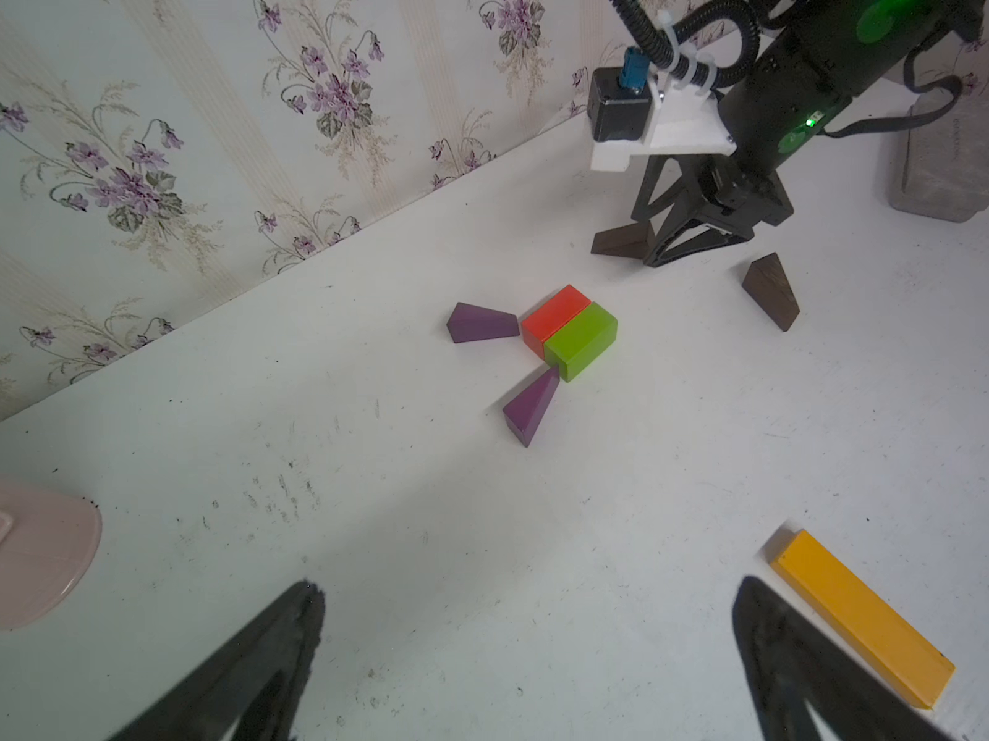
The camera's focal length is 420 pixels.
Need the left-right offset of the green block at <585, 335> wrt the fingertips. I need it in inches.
Right by 1.9 in

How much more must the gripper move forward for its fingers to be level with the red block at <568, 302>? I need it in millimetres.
Around 289 mm

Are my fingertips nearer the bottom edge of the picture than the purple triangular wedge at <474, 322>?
Yes

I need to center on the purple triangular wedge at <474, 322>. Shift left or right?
Left

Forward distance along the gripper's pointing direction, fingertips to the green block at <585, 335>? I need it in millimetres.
Around 259 mm

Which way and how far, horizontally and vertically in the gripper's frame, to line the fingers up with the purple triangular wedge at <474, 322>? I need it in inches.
Left by 1.8 in / down by 1.9 in

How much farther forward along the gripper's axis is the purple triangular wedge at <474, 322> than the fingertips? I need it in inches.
Around 11.2 in

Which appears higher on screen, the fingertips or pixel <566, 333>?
Pixel <566, 333>

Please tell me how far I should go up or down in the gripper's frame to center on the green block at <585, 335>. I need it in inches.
Down by 1.9 in

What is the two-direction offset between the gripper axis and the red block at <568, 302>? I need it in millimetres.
Right by 37 mm / down by 32 mm

